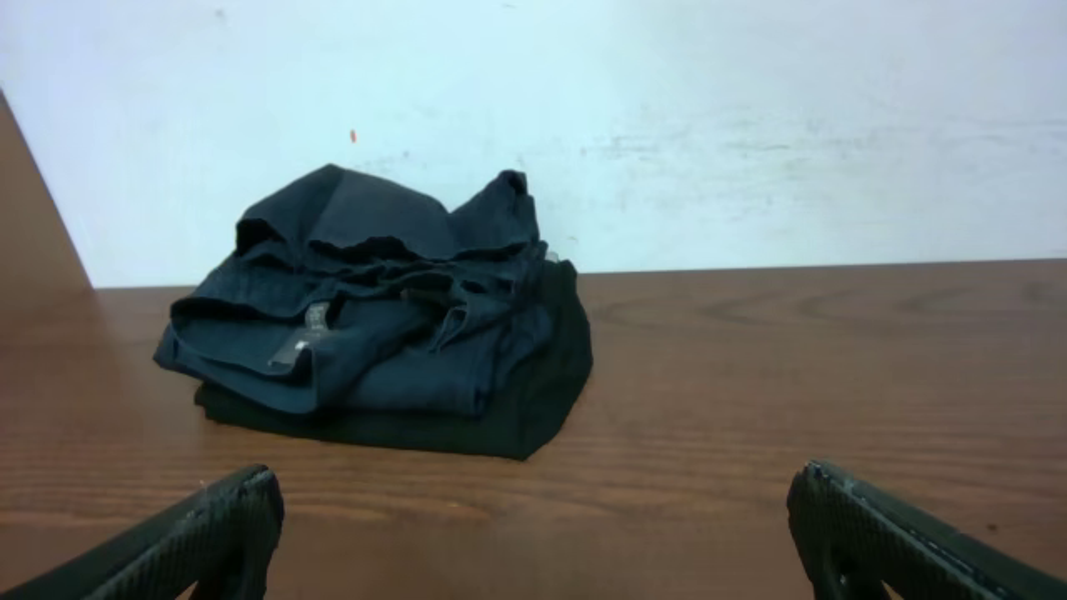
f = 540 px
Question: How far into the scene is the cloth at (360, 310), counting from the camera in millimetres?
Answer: around 383 mm

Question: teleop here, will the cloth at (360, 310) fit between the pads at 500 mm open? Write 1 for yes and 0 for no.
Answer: 1

